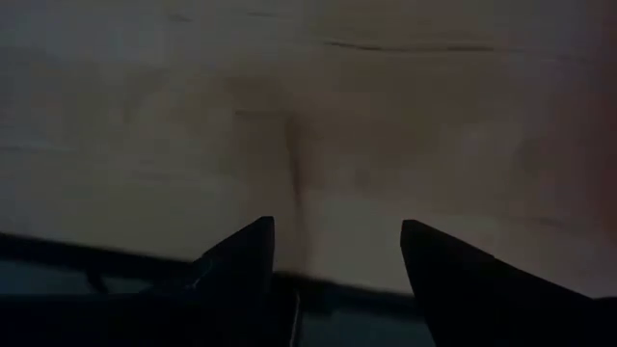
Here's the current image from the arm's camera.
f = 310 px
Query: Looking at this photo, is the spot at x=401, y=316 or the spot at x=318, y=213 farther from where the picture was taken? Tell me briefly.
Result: the spot at x=401, y=316
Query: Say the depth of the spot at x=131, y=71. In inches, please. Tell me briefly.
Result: About 5.1 inches.
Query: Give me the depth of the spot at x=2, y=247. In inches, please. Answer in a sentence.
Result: It's 7.2 inches away.
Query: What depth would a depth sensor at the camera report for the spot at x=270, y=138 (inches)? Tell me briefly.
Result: Around 5.4 inches.
